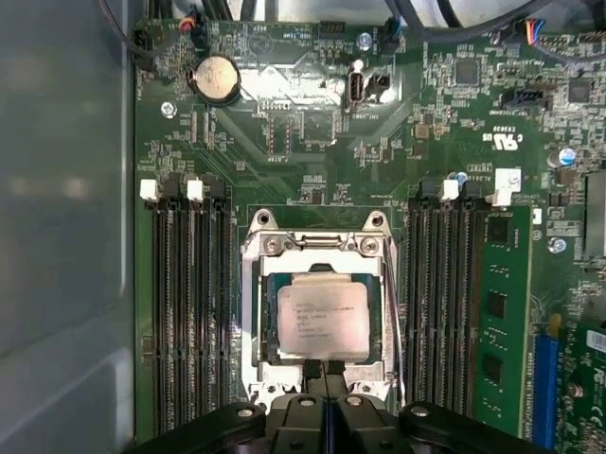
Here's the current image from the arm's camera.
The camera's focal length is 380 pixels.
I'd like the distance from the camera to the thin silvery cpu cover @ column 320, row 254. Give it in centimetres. 17.9 cm
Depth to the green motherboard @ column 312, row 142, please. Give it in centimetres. 18.4 cm
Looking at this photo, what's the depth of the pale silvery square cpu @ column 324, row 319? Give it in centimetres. 17.9 cm
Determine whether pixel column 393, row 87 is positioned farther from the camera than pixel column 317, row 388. Yep
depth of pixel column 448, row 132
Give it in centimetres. 18.6 cm
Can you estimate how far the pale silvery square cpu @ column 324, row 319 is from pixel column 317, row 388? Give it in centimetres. 4.9 cm
